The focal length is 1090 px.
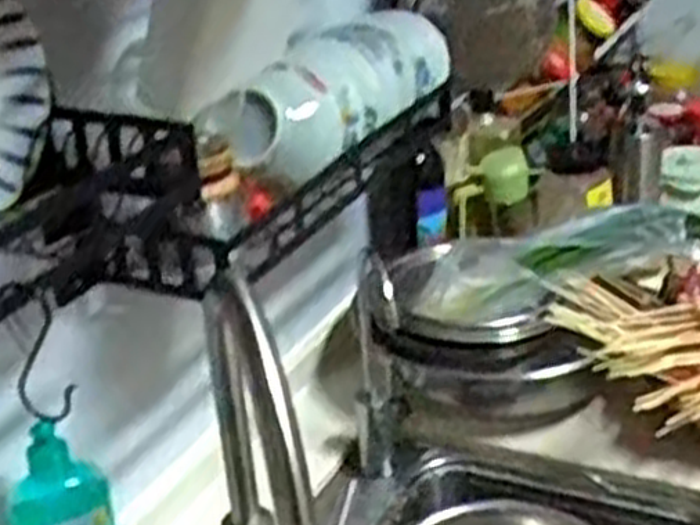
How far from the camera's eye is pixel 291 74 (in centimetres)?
91.4

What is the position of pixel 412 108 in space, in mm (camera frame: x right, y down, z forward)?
(62, -152, 1066)

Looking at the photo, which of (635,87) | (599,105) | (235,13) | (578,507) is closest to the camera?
(235,13)

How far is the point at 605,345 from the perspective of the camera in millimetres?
1008

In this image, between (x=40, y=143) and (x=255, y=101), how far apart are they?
191 mm

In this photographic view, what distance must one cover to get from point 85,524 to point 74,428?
24.0 centimetres

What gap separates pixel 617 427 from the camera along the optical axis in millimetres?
1021

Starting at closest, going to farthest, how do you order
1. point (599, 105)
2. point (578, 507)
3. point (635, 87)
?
point (578, 507) < point (635, 87) < point (599, 105)

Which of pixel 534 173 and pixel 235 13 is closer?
pixel 235 13

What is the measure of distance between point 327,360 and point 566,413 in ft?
0.857

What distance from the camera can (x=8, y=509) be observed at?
800 millimetres

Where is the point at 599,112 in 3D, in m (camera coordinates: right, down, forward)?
(0.333, -0.199, 1.434)

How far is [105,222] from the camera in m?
0.811

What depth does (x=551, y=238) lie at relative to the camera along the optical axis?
1092 millimetres

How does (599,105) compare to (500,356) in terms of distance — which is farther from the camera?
(599,105)

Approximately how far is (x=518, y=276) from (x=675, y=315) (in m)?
0.144

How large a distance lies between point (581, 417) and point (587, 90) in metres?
0.582

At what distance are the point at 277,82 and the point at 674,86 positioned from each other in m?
0.903

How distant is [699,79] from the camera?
160.1 centimetres

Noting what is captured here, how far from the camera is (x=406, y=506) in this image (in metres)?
1.061

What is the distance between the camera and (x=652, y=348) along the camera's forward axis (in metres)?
0.940

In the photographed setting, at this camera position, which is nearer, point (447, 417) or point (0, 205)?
point (0, 205)

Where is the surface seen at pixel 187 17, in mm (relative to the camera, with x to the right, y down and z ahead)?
(-101, -152, 671)
